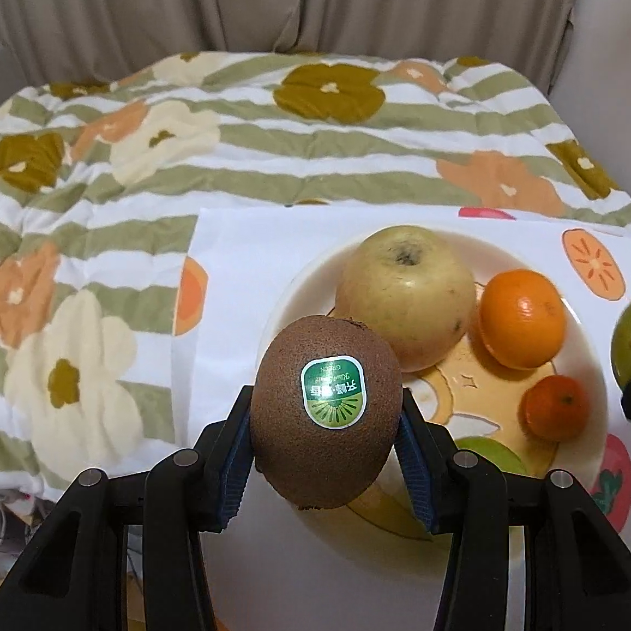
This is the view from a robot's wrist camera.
Moving from the small tangerine seen at (x=556, y=407) to the yellow apple, does the horizontal pixel coordinate increase? no
Is it correct to say that the brown kiwi sits farther from the camera than the small tangerine seen at (x=556, y=407)? no
Would pulling the small tangerine seen at (x=556, y=407) toward the yellow apple mean dragging it to the left in the image? yes
If fog creeps into the image from the top edge, which of the brown kiwi or the yellow apple is swallowed first? the yellow apple
